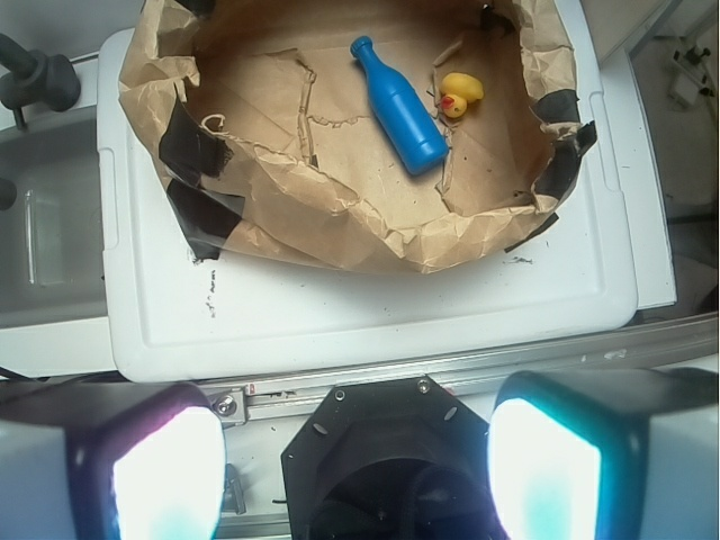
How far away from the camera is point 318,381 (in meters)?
0.281

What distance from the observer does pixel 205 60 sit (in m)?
0.297

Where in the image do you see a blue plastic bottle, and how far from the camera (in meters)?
(396, 104), 0.271 meters

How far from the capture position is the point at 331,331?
285 millimetres

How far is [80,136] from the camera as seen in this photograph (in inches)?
11.80

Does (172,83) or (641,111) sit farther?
(641,111)

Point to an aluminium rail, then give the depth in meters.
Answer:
(473,377), 0.281 meters

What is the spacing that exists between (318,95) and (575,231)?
0.232 meters

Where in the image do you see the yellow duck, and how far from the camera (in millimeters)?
[460,92], 274 millimeters

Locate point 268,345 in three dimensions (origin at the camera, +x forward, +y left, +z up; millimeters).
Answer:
(285, 57, -54)

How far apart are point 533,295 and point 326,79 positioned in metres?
0.238

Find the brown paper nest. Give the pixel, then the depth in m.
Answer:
[371,231], 0.183 m

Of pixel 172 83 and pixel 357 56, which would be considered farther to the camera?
pixel 357 56

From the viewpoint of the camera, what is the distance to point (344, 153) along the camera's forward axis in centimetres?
29.2

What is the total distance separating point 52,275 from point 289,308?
0.203 m

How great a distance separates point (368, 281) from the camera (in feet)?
0.939

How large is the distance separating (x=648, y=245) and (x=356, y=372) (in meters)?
0.259

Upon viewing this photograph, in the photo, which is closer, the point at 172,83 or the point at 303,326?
the point at 172,83

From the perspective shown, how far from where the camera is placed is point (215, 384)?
285 mm

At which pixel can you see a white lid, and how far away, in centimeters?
[371,316], 28.5 centimeters

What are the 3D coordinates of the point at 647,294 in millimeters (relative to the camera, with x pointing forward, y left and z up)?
(283, -247, -15)

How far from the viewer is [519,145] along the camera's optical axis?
285mm
